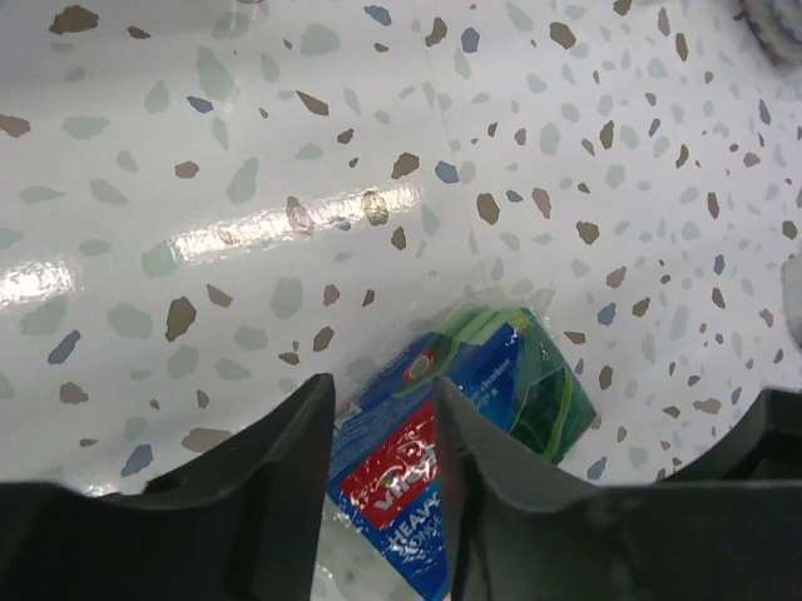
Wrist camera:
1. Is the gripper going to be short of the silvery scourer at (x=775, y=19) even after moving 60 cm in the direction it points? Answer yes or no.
no
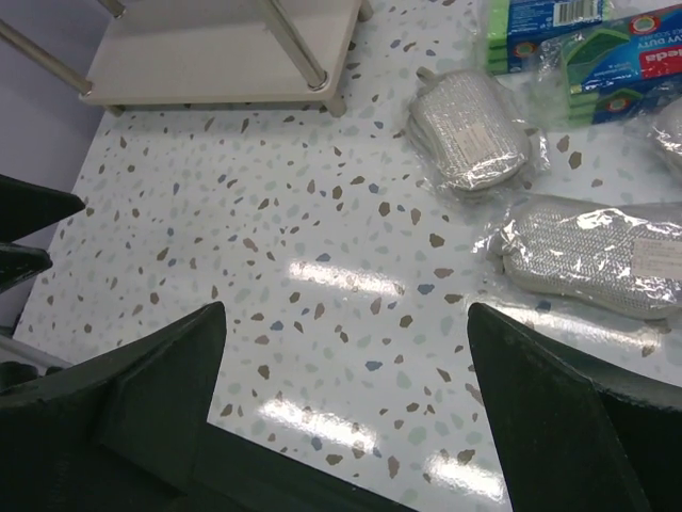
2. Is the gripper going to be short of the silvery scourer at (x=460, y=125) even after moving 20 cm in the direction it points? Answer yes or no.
yes
